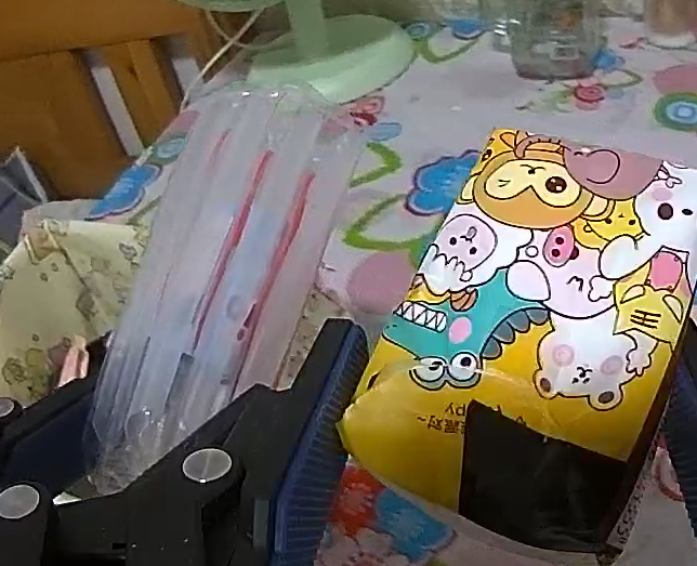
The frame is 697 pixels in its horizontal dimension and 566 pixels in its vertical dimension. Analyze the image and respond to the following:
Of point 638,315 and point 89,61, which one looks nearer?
point 638,315

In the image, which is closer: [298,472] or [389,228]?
[298,472]

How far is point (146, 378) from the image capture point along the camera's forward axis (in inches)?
5.73

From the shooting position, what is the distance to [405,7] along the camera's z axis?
2.256 feet

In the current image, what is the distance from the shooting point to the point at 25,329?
0.366 m

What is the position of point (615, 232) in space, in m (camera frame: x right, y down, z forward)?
(0.045, -0.008, 0.107)

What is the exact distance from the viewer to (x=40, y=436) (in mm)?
125

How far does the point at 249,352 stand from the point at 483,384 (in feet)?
0.202

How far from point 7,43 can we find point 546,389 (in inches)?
41.20

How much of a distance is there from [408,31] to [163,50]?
0.353 metres

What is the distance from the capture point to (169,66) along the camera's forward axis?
0.848m

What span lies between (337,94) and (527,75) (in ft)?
0.569

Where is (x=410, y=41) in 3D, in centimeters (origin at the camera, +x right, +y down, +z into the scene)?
(5.7, -23.9, 63.3)

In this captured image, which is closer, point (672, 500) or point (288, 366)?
point (288, 366)

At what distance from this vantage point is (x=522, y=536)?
94mm

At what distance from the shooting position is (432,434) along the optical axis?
102 millimetres

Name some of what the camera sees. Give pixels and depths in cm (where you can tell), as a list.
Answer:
- clear pack [232,246]
- yellow cartoon-printed soft pack [556,278]: 10.8 cm

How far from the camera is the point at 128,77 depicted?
0.863m
